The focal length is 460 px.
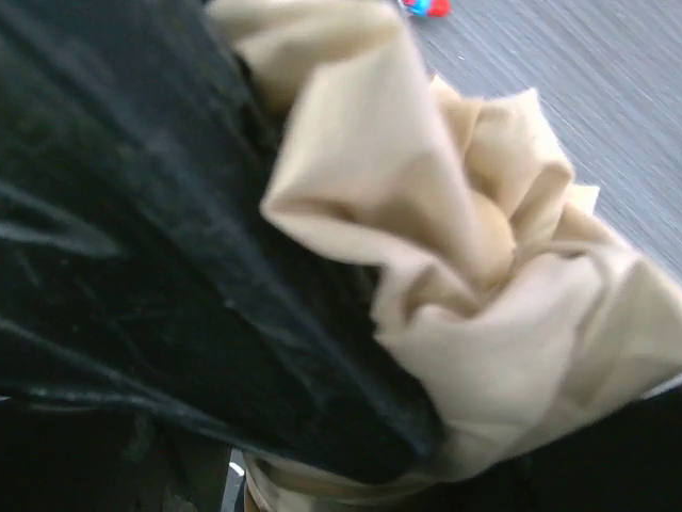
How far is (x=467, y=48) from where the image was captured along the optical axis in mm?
378

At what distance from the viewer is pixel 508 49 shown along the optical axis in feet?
1.245

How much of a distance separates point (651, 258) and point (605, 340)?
385 millimetres

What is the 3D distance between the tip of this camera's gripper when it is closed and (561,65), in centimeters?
34.4

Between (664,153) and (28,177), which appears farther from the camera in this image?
(664,153)

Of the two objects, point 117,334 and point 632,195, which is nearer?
point 117,334

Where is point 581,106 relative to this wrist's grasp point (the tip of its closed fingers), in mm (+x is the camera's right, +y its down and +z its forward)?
(201, -140, 227)

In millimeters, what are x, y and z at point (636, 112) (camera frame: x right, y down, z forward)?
(244, -118, 378)

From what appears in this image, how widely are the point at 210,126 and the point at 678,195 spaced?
43.9 cm

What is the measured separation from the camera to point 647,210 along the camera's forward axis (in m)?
0.369

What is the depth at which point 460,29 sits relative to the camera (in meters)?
0.380

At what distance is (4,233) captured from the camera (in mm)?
43

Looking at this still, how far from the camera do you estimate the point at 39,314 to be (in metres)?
0.047

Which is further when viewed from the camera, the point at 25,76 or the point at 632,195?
the point at 632,195

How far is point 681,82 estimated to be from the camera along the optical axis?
0.382m

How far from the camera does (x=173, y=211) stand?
0.129 feet

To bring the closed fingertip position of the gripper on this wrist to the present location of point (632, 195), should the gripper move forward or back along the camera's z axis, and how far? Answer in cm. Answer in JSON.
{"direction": "forward", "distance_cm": 22.1}

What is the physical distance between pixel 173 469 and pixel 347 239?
0.193 ft

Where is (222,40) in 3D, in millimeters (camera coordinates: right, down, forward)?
(-11, -20, 43)

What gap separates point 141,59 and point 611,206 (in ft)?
1.330

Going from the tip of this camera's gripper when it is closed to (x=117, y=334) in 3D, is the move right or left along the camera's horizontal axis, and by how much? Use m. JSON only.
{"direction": "left", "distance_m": 0.020}

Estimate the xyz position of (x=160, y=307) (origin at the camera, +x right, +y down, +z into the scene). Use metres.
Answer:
(-0.018, 0.005, 0.046)

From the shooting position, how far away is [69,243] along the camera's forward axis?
4.4cm

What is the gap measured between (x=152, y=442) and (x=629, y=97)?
43.9cm
